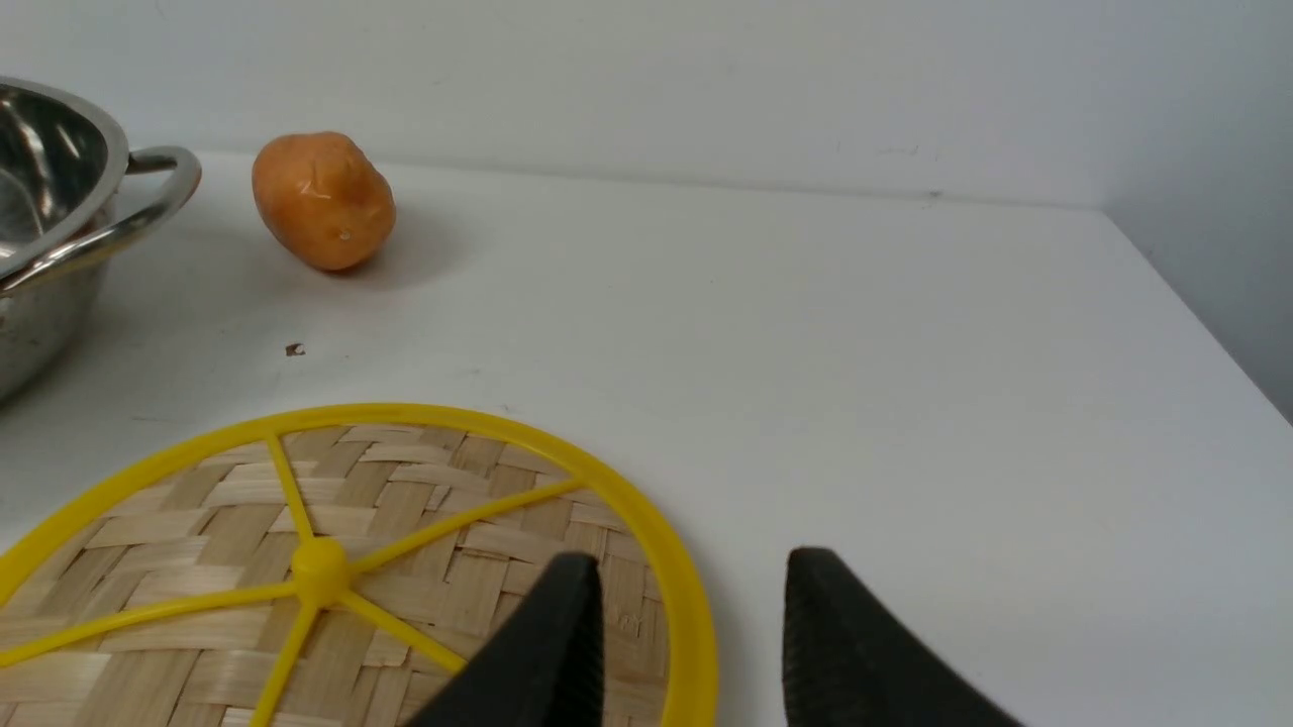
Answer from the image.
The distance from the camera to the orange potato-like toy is 418 millimeters.
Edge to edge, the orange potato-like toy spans 68 millimeters.
